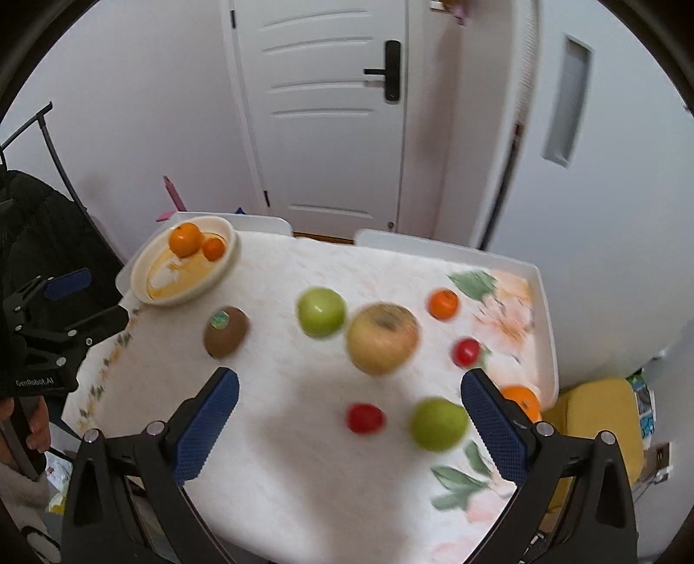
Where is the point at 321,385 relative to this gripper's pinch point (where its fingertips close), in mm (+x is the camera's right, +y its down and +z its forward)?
(-28, 56, 134)

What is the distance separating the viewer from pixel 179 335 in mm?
305

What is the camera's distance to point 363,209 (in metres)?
1.340

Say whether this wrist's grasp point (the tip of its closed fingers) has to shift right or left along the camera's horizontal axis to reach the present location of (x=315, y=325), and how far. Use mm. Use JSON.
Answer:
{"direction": "left", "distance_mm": 34}

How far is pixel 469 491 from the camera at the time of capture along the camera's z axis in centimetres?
18.1

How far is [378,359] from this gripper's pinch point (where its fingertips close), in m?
0.105

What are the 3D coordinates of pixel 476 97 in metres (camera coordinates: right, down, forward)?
(0.262, -0.404, 0.384)

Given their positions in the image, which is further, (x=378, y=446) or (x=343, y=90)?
(x=343, y=90)

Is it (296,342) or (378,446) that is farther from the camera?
(296,342)

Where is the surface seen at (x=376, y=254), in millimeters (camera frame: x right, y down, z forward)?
(41, -59, 375)

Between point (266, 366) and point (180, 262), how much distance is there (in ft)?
0.857

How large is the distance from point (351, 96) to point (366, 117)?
0.377 ft

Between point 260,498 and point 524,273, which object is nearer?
point 260,498

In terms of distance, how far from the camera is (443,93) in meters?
0.759

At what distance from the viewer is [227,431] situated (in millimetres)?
229

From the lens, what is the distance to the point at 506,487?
0.575ft

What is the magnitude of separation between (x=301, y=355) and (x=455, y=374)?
17.0 cm

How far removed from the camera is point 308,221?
150.5 cm

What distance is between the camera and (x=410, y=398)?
250mm

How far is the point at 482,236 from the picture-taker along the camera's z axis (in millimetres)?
392

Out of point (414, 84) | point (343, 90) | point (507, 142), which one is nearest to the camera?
point (507, 142)

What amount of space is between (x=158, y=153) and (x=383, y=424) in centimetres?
107.8

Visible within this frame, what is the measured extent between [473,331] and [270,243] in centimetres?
31.9

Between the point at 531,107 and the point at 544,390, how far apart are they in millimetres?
340

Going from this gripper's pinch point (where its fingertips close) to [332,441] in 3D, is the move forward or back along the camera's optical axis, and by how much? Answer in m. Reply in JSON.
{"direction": "forward", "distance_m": 0.096}

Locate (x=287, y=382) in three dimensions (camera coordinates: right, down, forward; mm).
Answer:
(-63, 91, 266)

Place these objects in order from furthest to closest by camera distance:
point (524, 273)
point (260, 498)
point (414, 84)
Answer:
point (414, 84)
point (524, 273)
point (260, 498)
